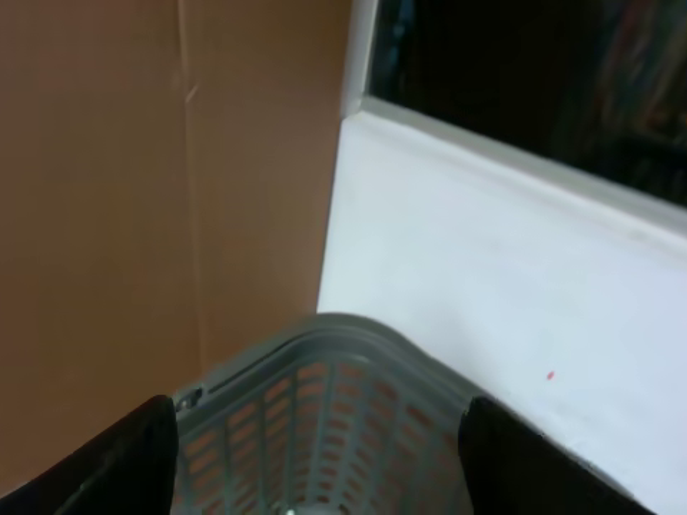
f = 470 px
Prompt: Compare the depth of pixel (554,291) and pixel (358,411). Which is farther?
Response: pixel (554,291)

Prompt: Is pixel (457,73) nearer than 30 centimetres to the camera or not? True or false?
Response: false

Prompt: Camera distance of pixel (162,82)? (in cm) A rough figure will do. Spell it out.
Response: forty-two centimetres

Prompt: How far is pixel (679,108) from me, looking through this camera? (in cm) A rough figure will do. Spell it out.
Response: forty-seven centimetres

Prompt: Would you say pixel (67,396) sits under 33 centimetres away from the camera? True or false?
Response: false

Prompt: For the log: distance between pixel (554,291) and pixel (679,108)? (in cm) A rough figure will do. Spell it out.
Response: twenty-one centimetres

